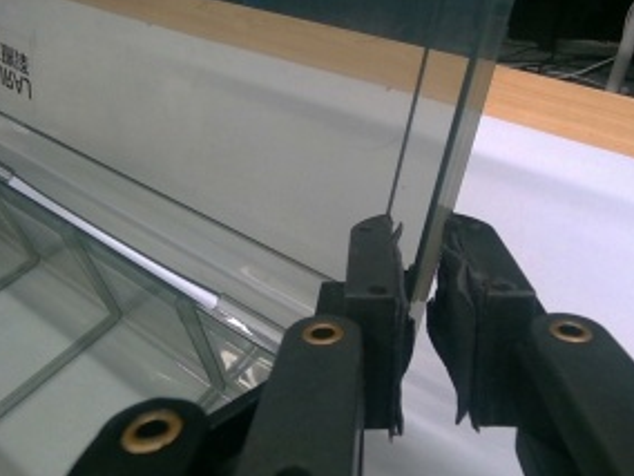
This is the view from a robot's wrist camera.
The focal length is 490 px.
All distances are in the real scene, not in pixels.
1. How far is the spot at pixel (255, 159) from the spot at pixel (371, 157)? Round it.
4cm
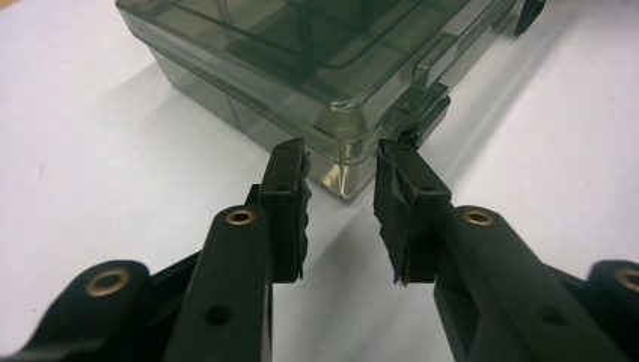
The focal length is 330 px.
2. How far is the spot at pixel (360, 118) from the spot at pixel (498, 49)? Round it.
14cm
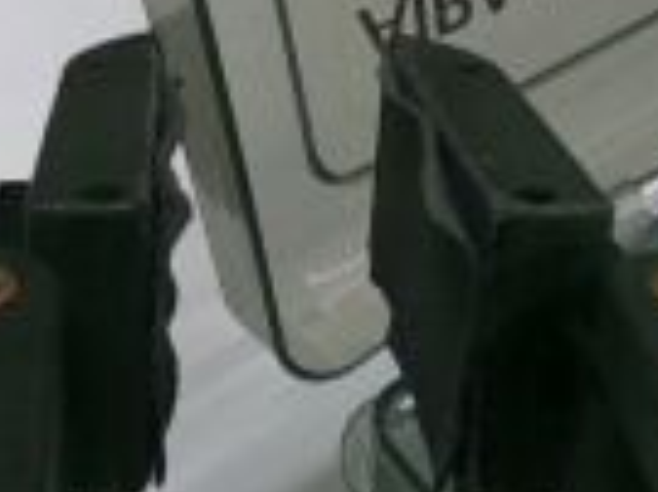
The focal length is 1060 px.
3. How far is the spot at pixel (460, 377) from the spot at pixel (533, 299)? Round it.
1cm
